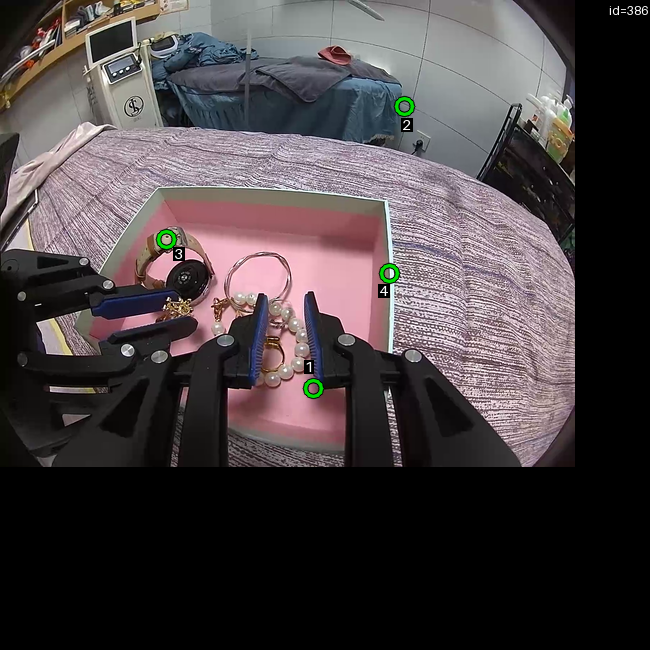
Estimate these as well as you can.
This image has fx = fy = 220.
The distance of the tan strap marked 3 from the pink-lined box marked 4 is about 13.0 cm.
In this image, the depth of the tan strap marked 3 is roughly 12.3 cm.
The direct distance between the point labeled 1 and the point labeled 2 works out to 128.3 cm.
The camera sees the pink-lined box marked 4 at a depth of 10.5 cm.
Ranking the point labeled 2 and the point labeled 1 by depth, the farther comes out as the point labeled 2.
